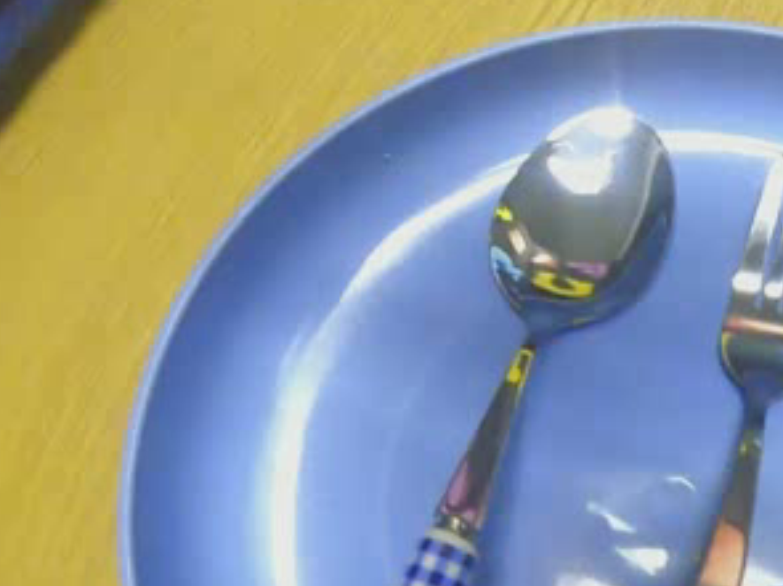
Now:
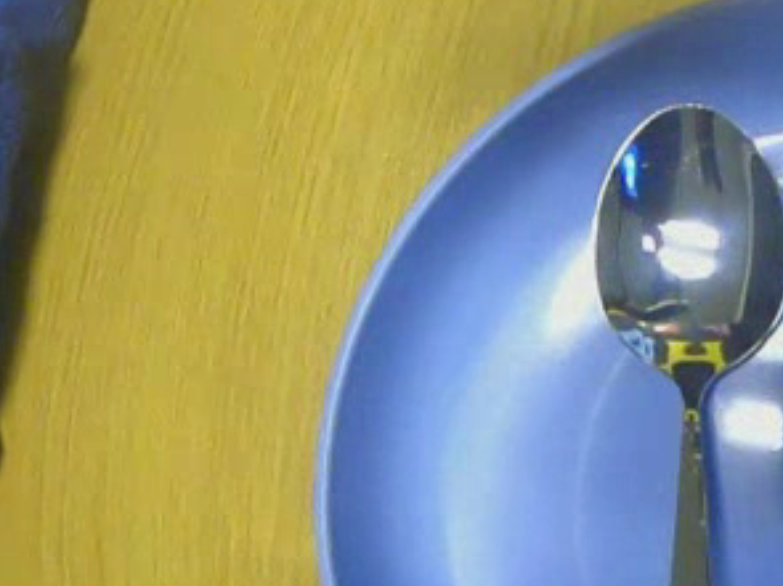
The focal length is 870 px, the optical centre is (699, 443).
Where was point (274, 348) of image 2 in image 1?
[173, 252]
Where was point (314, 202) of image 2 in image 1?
[262, 141]
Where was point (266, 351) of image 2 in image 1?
[164, 253]
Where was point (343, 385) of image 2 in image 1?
[233, 252]
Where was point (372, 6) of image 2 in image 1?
[378, 5]
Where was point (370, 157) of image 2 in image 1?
[325, 116]
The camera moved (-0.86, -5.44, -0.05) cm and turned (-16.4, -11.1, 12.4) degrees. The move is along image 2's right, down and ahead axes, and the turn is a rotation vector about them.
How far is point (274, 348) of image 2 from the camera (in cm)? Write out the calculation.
Same point in image 1: (173, 252)
Lens distortion: too large to triangulate
Depth ≈ 18.2 cm
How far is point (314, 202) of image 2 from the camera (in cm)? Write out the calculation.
Same point in image 1: (262, 141)
Lens distortion: too large to triangulate
Depth ≈ 17.9 cm
